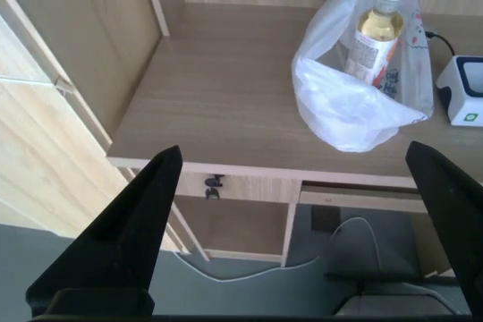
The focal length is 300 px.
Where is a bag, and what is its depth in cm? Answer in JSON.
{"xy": [353, 114], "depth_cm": 42.0}
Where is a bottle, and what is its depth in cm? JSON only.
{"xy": [379, 28], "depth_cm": 44.5}
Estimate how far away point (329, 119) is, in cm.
42.4
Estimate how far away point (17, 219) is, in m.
1.046
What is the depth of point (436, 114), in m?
0.539
